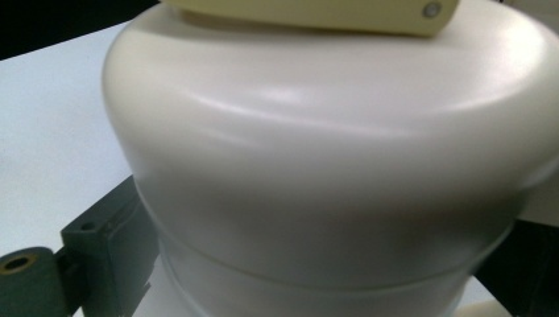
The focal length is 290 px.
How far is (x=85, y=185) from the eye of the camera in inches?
6.94

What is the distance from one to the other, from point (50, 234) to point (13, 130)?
125 mm

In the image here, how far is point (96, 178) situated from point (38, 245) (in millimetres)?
48

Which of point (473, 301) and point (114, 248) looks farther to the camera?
point (473, 301)

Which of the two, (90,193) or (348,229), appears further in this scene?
(90,193)

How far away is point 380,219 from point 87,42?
16.63 inches

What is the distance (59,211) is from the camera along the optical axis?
16.1 centimetres

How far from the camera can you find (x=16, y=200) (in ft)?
0.55

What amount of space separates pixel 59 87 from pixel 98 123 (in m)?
0.09

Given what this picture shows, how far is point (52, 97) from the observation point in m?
0.26

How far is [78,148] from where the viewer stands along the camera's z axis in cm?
20.3

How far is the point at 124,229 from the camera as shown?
0.07 metres

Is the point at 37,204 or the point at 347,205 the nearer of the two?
the point at 347,205

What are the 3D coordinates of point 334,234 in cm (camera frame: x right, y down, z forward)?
(1.1, 1.5, 5.5)

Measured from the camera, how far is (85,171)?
0.19m

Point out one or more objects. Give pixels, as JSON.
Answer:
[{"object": "cream lid", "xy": [330, 152]}]

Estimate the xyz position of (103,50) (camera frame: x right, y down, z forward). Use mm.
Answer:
(-206, -126, 334)

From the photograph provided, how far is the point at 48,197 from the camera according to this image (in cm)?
16.9
